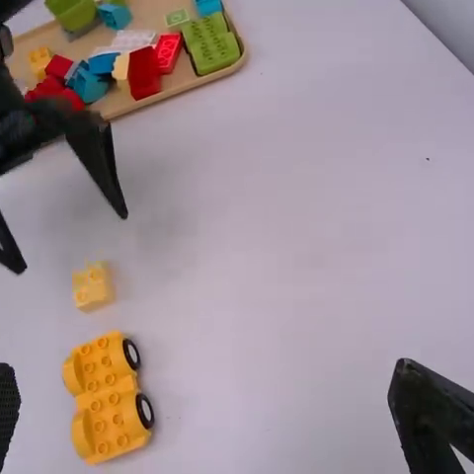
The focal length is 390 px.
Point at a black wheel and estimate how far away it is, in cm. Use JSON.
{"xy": [144, 409], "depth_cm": 30.9}
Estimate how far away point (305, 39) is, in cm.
47.8
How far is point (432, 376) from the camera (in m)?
0.08
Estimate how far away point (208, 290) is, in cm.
35.7
